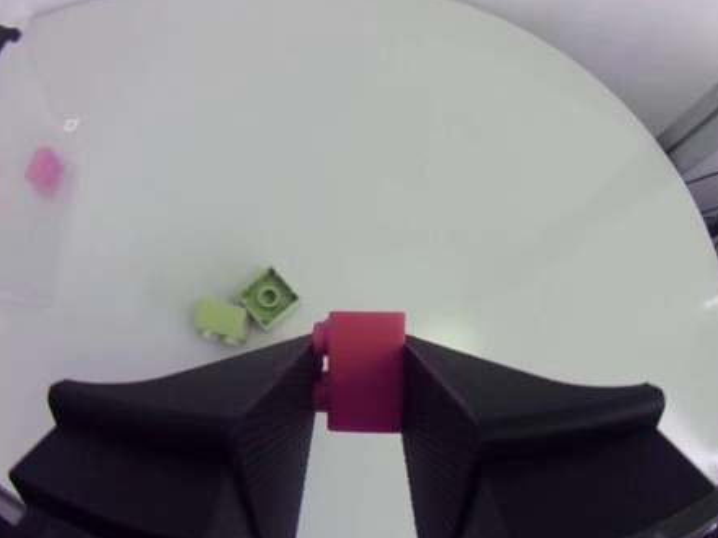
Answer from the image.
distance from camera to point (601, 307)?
29.3 cm
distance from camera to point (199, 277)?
25.6 cm
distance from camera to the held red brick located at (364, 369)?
9.5 cm
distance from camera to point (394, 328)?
9.6 cm
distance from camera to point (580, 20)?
42.4 cm
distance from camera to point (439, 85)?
34.4 cm
